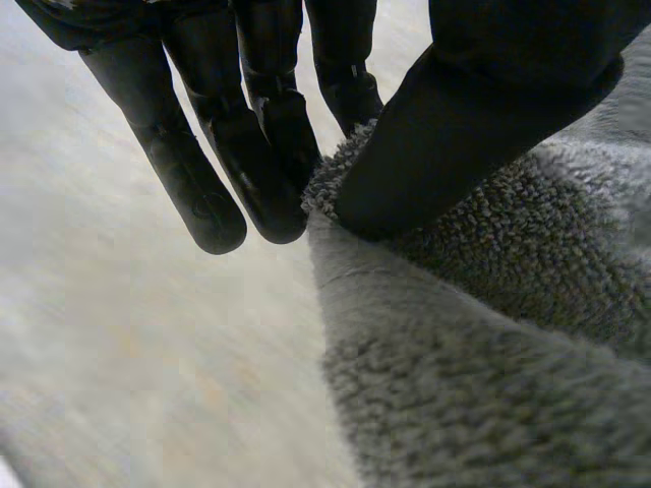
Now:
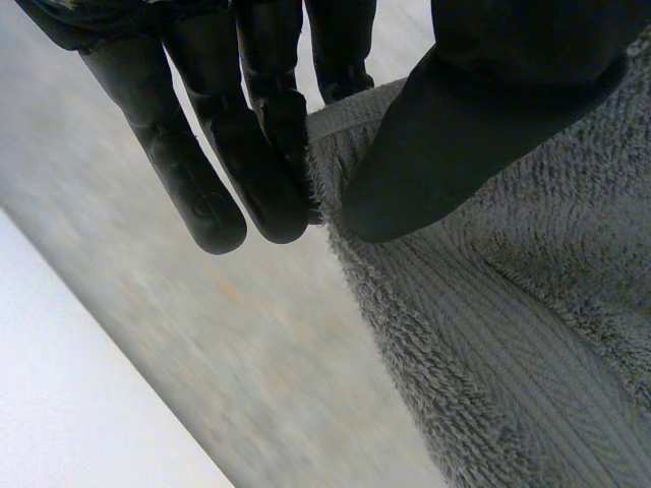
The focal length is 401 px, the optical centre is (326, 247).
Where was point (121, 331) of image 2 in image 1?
out of view
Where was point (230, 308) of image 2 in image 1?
[95, 340]
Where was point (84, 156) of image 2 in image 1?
out of view
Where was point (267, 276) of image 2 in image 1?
[142, 300]
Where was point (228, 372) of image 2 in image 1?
[87, 420]
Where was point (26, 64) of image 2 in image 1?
out of view
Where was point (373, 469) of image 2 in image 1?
out of view
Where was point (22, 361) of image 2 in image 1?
out of view
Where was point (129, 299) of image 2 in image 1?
out of view
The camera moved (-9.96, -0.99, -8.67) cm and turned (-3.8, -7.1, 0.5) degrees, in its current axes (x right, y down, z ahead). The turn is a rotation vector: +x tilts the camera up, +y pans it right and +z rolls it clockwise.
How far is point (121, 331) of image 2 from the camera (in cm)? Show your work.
Same point in image 1: out of view, so can't triangulate
Estimated depth ≈ 78.6 cm
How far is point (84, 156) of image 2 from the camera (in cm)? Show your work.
Same point in image 1: out of view, so can't triangulate
Estimated depth ≈ 83.2 cm
